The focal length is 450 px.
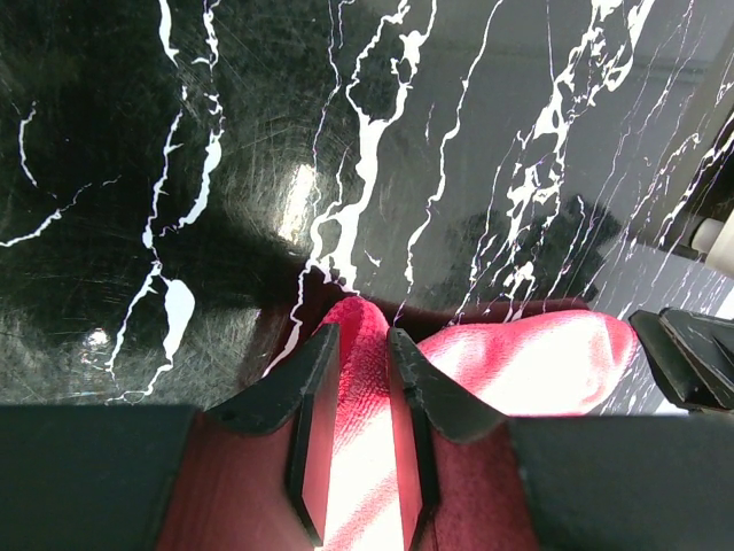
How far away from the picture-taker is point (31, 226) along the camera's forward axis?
10.0 centimetres

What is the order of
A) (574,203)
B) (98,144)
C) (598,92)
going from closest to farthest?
(98,144), (598,92), (574,203)

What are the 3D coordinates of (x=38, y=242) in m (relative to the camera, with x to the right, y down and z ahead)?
(-0.076, -0.009, 0.102)

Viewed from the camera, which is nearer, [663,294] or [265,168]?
[265,168]

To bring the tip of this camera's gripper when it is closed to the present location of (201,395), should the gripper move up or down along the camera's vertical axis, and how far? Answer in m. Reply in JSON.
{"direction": "down", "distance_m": 0.019}

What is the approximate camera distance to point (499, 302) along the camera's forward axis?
242 mm

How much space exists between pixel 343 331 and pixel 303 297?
0.018 m

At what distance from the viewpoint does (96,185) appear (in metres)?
0.104

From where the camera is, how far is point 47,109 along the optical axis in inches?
3.65

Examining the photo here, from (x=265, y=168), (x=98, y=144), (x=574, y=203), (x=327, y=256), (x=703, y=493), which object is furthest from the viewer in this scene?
(x=574, y=203)

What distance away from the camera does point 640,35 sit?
0.694 ft

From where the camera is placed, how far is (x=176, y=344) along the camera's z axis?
0.445 feet

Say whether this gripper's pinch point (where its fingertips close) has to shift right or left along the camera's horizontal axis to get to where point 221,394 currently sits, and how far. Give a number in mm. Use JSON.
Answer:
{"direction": "left", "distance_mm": 49}

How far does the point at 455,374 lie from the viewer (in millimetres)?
207

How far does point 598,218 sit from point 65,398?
0.277m

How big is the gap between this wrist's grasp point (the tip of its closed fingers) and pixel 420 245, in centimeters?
5.2

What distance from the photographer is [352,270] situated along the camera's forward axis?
6.53 inches

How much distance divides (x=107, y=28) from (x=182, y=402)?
0.107 metres

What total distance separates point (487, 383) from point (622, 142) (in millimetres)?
155

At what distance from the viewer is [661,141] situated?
0.911 feet

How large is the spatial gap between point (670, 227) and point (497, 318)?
213 millimetres

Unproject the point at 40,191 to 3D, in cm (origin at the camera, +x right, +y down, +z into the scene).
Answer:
(-7.3, -2.0, 9.8)

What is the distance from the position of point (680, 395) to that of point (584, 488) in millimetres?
384

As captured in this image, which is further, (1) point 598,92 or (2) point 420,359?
(1) point 598,92

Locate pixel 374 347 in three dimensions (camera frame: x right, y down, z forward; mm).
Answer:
(2, 23, 152)

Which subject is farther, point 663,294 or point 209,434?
point 663,294

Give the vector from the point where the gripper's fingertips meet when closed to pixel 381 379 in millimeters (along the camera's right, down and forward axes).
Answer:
(6, 14, 1)
